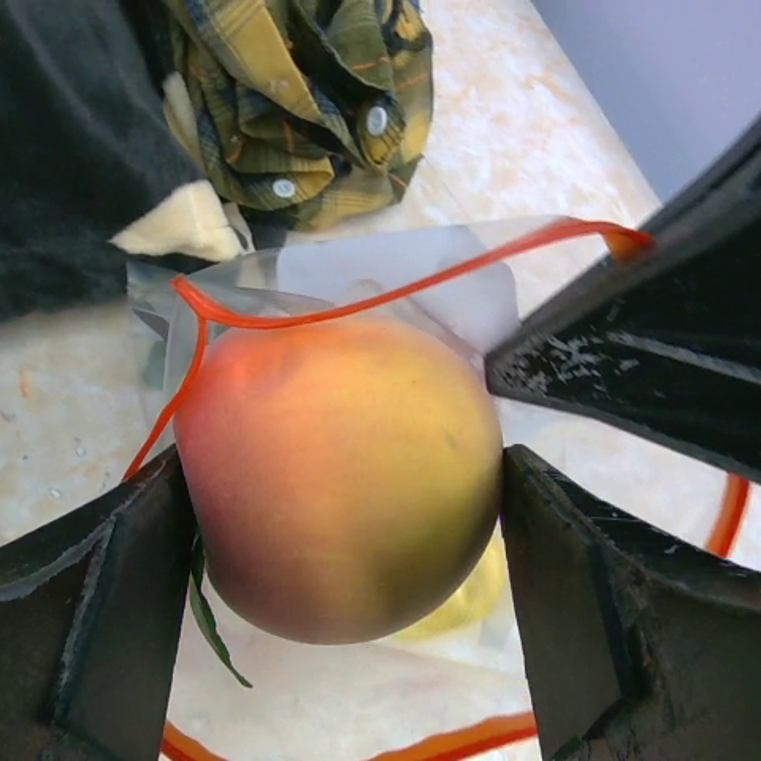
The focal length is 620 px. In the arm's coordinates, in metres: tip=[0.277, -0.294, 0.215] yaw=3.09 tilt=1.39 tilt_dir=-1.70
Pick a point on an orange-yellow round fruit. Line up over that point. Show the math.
Orange-yellow round fruit: pixel (338, 443)
Going straight down, the gripper lands at: (352, 461)
Offset right in the image ≈ -0.016 m
Offset up in the image ≈ -0.012 m (measured in the arm's xy plane; from this camera angle, the point appears above the landing spot)
Image right, in the arm's axes = (cos(yaw), sin(yaw)) = (cos(3.09), sin(3.09)) = (-0.999, 0.052)
Image up, in the arm's axes = (-sin(yaw), cos(yaw)) = (-0.052, -0.999)
Move = offset right × image right + offset up × image up = -0.016 × (-0.999, 0.052) + (-0.012) × (-0.052, -0.999) = (0.017, 0.011) m
Goal = tip + move = (0.277, -0.294) + (0.017, 0.011) = (0.294, -0.283) m
Distance to move = √(0.017² + 0.011²) = 0.02025 m
Lined up before moving (within 0.02 m)? 0.02025 ≥ 0.02, so no
